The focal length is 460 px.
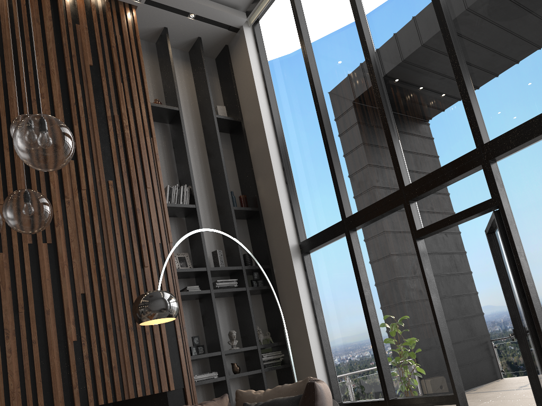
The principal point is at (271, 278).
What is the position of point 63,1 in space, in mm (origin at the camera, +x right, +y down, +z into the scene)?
(-2383, -3182, 5315)

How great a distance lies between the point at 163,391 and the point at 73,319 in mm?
1142

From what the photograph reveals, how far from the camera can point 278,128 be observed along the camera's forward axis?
629 cm

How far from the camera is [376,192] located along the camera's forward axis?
505cm

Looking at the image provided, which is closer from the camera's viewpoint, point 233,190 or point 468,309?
point 233,190

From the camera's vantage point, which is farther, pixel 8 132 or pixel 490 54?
pixel 8 132

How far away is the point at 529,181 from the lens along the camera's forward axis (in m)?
3.76

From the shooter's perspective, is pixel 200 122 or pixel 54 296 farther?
pixel 200 122

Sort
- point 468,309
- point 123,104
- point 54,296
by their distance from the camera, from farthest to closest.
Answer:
point 468,309 > point 123,104 > point 54,296

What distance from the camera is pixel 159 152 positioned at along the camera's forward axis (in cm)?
607

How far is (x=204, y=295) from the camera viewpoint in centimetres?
563

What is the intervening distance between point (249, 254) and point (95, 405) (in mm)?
2047

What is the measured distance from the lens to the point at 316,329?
577 centimetres

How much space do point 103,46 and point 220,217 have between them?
96.2 inches

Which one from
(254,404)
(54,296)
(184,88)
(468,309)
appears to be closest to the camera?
(254,404)

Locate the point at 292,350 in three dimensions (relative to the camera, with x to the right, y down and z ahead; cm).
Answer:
(27, 92, 593)

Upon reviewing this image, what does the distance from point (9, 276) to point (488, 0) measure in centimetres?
487

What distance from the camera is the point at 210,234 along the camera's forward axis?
617 centimetres

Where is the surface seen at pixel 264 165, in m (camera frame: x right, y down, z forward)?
(-0.08, -1.52, 6.23)

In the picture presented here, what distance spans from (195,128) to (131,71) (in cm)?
119

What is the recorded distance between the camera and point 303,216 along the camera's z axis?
19.9ft

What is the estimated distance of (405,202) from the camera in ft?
15.1

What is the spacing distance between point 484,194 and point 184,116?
4.18 metres
